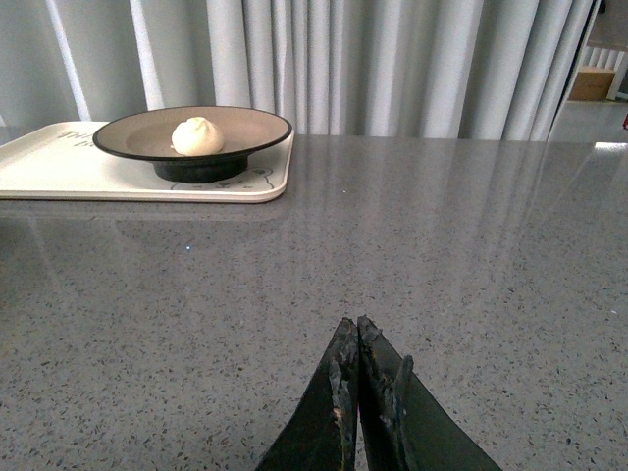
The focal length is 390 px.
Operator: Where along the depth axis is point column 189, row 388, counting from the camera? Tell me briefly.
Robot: The depth is 209 mm.
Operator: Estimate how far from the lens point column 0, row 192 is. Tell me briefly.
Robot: 407 mm.
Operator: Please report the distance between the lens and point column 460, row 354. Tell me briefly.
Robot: Around 235 mm.
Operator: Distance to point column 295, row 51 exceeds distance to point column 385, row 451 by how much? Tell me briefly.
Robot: The gap is 520 mm.
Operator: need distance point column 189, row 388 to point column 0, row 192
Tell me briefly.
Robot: Looks like 354 mm.
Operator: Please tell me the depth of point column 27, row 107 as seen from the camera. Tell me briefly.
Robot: Approximately 666 mm.
